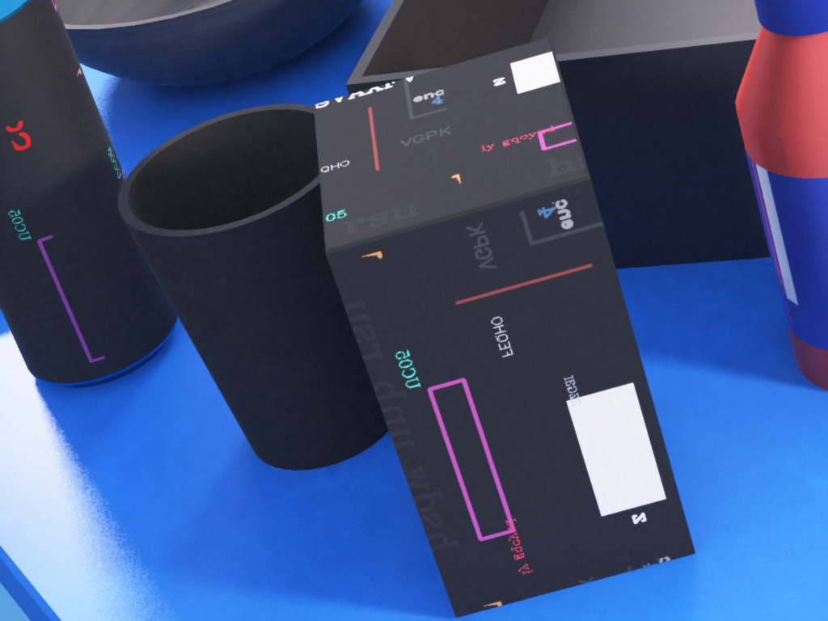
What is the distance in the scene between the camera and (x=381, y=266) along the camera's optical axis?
1.845 ft

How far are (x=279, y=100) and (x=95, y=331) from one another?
0.177 metres

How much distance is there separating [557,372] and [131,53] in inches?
13.56

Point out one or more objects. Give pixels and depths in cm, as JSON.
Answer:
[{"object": "box", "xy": [496, 328], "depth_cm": 57.4}]

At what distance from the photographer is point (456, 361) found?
0.578 meters

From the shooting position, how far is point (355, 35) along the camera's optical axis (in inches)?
36.43

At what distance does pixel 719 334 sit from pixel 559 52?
0.648 feet

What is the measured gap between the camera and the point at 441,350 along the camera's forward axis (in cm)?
57.6

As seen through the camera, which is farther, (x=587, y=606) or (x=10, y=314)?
(x=10, y=314)

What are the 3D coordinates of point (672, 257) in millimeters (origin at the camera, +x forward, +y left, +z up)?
(729, -79, 16)

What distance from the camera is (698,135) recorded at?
70.0 cm

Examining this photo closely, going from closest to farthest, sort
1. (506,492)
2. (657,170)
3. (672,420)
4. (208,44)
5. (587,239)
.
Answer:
(587,239), (506,492), (672,420), (657,170), (208,44)

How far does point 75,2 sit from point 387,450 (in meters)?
0.344

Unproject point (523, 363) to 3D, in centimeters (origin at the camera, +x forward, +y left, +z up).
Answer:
(58.0, -2.7, -1.3)

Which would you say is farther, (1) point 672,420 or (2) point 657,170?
(2) point 657,170

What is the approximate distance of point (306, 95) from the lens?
89.4cm

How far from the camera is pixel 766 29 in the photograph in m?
0.609

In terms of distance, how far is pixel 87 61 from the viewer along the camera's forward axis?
897mm
